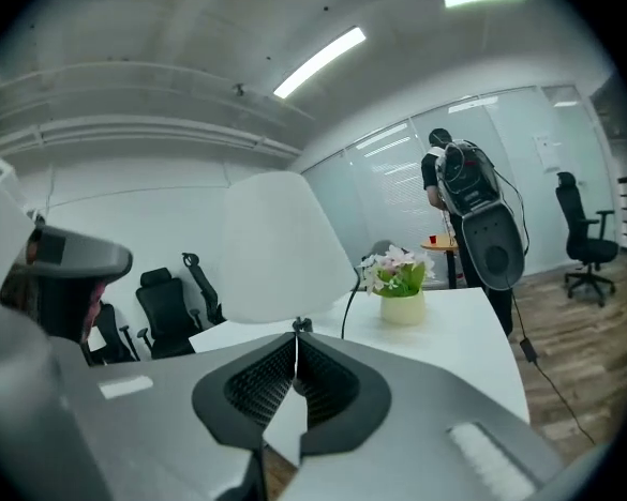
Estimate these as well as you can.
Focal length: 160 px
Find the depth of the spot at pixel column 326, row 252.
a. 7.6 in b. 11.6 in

a. 7.6 in

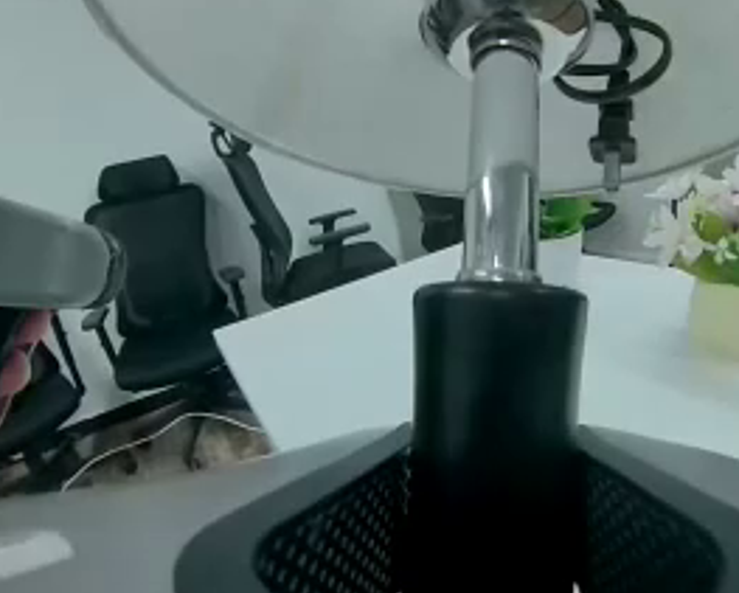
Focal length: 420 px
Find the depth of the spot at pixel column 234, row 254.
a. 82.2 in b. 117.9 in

a. 82.2 in

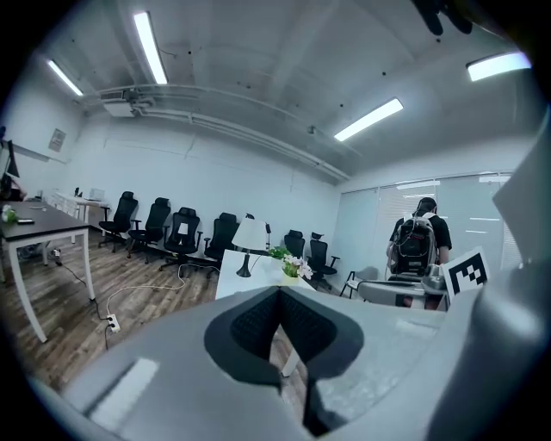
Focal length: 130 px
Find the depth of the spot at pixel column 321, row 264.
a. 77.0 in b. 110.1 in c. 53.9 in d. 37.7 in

b. 110.1 in

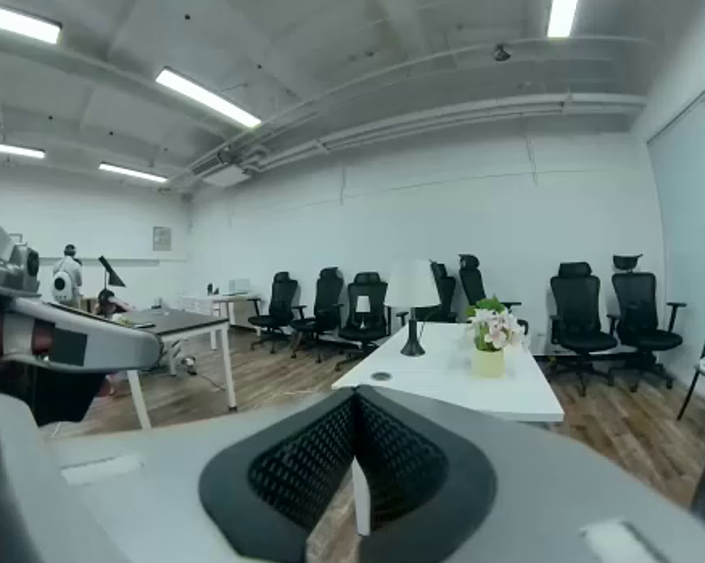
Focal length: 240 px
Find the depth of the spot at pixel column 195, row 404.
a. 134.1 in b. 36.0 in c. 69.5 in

c. 69.5 in

